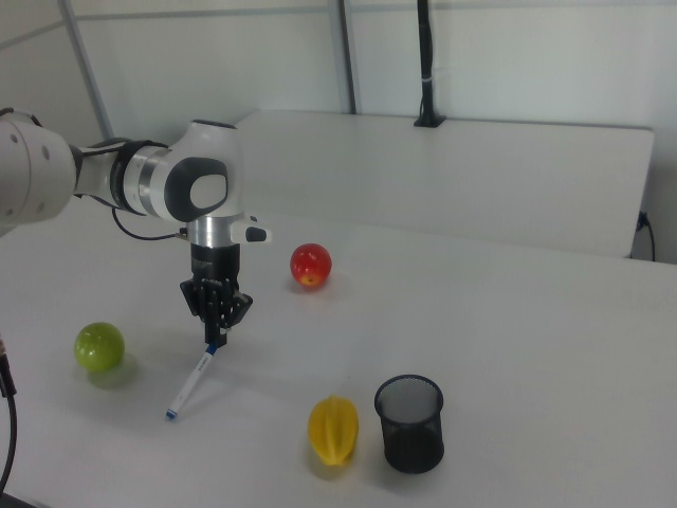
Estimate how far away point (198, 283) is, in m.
1.03
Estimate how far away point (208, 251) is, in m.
0.97
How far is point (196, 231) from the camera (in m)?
0.95
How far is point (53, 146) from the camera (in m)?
0.66
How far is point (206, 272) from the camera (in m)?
0.98
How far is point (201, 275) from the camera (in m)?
0.98
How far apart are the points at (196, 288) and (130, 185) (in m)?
0.24
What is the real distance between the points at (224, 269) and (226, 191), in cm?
12.4
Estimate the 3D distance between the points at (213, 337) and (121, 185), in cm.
31.1
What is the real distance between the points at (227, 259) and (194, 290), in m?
0.11
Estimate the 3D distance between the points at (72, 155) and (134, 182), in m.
0.17
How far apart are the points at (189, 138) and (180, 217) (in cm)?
11.4
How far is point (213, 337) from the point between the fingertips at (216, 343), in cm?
1.2
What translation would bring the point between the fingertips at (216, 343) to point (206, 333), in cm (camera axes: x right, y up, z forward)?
-1.4, 1.7, -1.0
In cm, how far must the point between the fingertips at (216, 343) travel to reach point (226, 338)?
2.5
